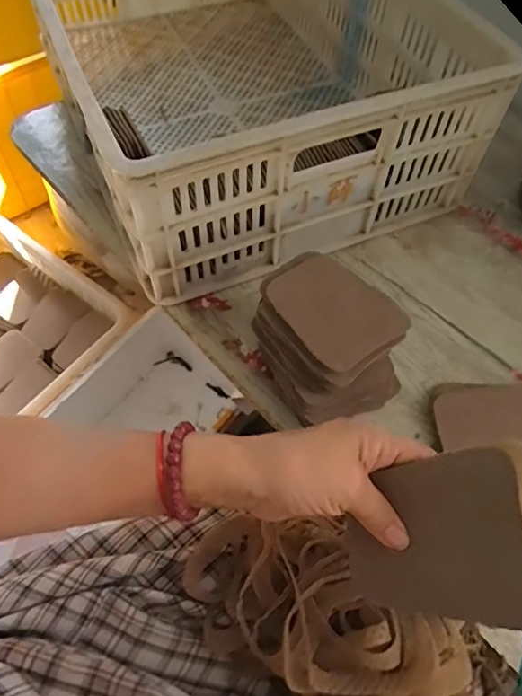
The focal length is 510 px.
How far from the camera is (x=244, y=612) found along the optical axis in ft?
1.252

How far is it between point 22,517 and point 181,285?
29.4cm

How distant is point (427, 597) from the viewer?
297 mm

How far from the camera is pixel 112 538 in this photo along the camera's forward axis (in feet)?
1.431

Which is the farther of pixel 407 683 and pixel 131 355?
pixel 131 355

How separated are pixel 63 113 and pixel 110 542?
1.937 feet

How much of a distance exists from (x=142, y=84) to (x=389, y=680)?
0.799m

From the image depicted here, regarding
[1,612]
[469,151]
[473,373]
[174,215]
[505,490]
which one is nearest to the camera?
[505,490]

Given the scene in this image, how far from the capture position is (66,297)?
42.36 inches

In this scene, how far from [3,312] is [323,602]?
975mm

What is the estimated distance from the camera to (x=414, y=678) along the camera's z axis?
12.94 inches

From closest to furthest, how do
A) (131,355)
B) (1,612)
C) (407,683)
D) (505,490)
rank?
(505,490)
(407,683)
(1,612)
(131,355)

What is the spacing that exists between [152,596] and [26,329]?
789 mm

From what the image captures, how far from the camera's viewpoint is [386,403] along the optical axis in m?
0.481

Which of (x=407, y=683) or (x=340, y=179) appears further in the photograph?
(x=340, y=179)

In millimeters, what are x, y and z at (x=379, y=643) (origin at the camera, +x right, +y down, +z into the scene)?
(74, 185, 326)

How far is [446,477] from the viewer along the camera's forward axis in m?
0.293

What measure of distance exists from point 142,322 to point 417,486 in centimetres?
73.9

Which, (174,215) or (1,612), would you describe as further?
(174,215)

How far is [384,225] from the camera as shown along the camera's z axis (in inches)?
23.89

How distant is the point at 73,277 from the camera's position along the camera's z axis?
1049 mm

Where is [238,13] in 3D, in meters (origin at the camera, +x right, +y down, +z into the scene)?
(-0.040, -0.603, 0.895)

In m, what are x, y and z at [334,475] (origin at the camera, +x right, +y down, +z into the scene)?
(0.041, 0.071, 0.289)
